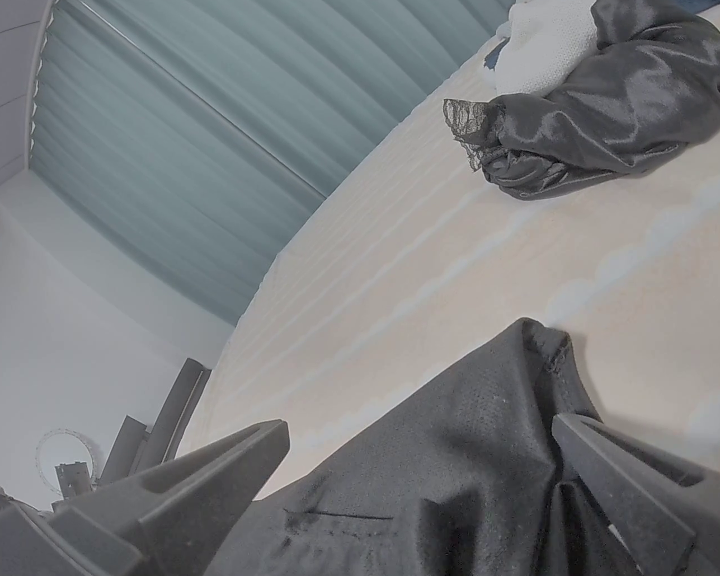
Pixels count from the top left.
The range from the camera to pixel (445, 149) is 39 cm.
Measured from the camera, the closer of pixel (655, 308) and pixel (404, 341) is pixel (655, 308).
The z-distance from the camera to pixel (481, 299) is 16 cm.
The estimated depth of pixel (318, 80) from the camera is 121 cm.
Between pixel (399, 223) and pixel (531, 206), the greater distance from the camera belongs to pixel (399, 223).
